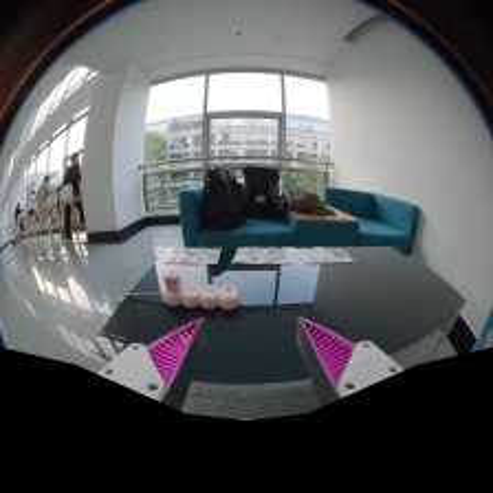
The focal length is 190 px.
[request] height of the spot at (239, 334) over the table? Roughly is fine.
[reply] 0.00m
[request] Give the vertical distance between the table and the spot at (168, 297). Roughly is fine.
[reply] 0.03m
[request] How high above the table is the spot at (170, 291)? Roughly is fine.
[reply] 0.04m
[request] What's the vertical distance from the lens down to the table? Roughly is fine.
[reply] 0.30m
